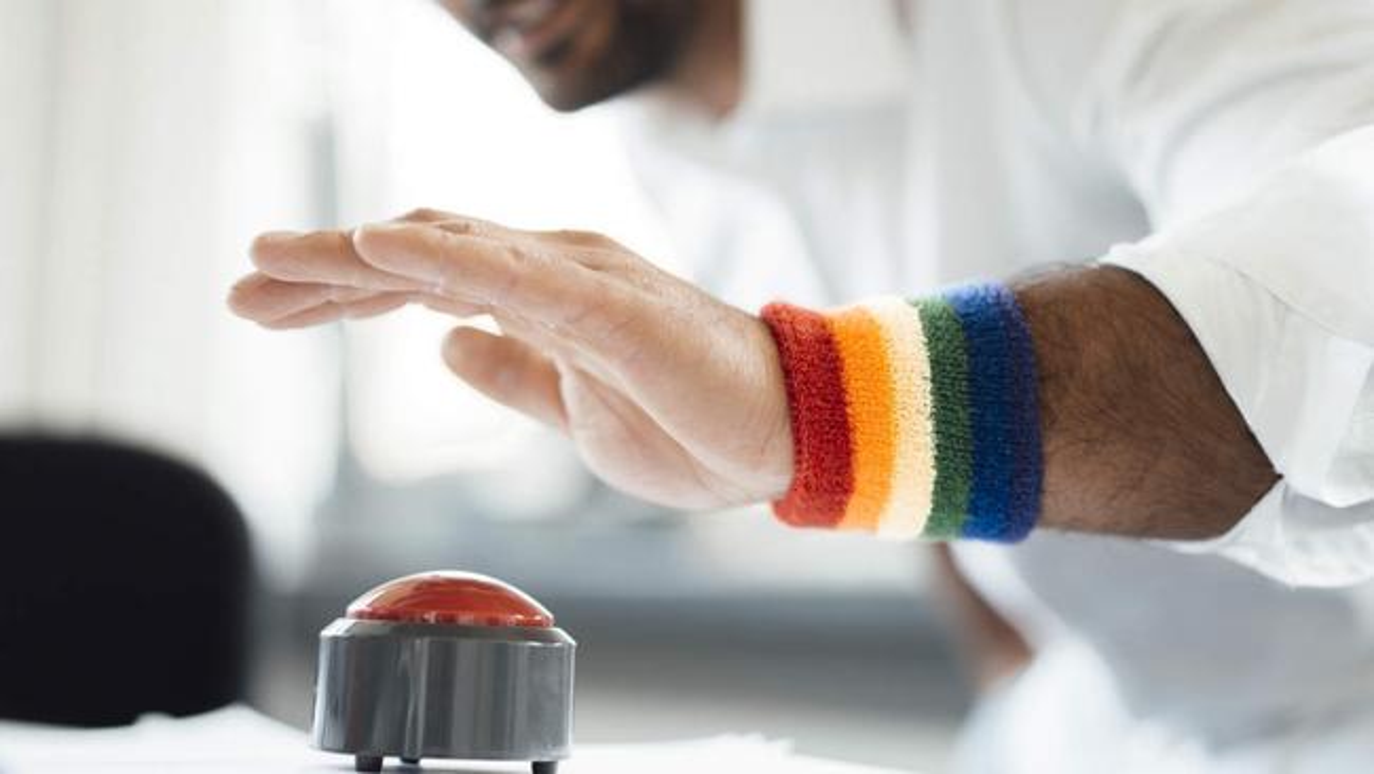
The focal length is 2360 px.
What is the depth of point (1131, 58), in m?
0.975
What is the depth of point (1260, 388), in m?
0.817
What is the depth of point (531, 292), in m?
0.769
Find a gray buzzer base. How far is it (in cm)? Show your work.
Location: (444, 692)
Opposite edges: (316, 688), (571, 696)
Size in pixels = √((571 - 316)² + (696 - 688)²) = 255 px
True size ≈ 7.8 cm
Depth = focal length · true size / size in pixels = 2360 · 7.8 / 255 = 72.2 cm
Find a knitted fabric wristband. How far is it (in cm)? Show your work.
Location: (914, 415)
Opposite edges: (783, 366), (1041, 464)
Size in pixels = √((1041 - 783)² + (464 - 366)²) = 276 px
True size ≈ 9.6 cm
Depth = focal length · true size / size in pixels = 2360 · 9.6 / 276 = 82.1 cm
